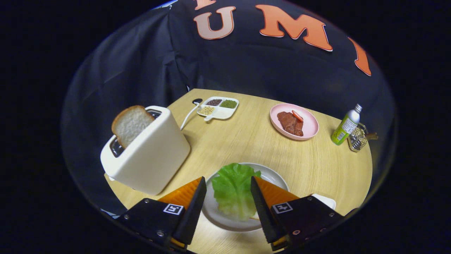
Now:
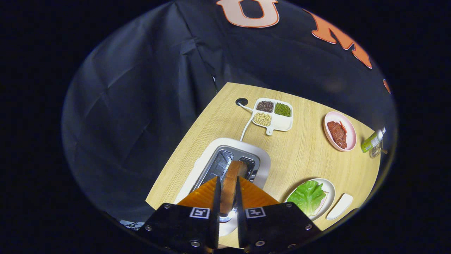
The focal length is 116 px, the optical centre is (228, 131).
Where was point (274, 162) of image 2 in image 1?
[206, 146]
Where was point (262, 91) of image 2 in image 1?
[218, 93]
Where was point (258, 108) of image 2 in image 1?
[207, 103]
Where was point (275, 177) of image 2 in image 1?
[203, 159]
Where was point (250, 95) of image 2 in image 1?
[206, 96]
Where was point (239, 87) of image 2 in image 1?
[201, 91]
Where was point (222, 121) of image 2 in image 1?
[176, 115]
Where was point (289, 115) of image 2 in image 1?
[232, 107]
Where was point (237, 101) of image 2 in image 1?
[194, 101]
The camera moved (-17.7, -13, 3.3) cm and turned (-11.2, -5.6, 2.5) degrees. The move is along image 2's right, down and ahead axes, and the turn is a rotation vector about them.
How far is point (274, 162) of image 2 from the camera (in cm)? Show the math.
Same point in image 1: (206, 146)
Lens distortion: too large to triangulate
Depth ≈ 33.0 cm
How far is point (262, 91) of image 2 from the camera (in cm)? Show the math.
Same point in image 1: (218, 93)
Lens distortion: too large to triangulate
Depth ≈ 52.3 cm
